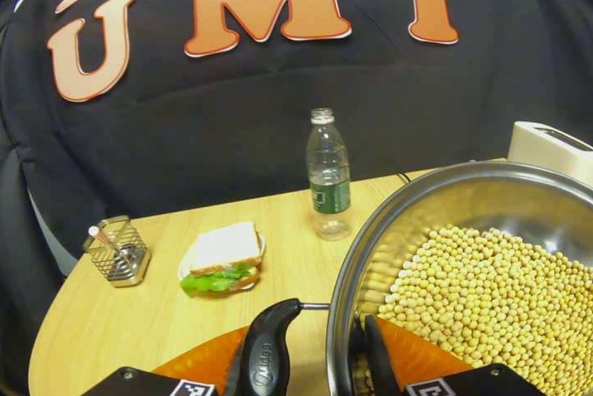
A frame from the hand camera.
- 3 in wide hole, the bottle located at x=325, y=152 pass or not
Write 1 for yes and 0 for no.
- 1
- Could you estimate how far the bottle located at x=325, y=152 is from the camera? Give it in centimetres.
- Roughly 32.0 cm.
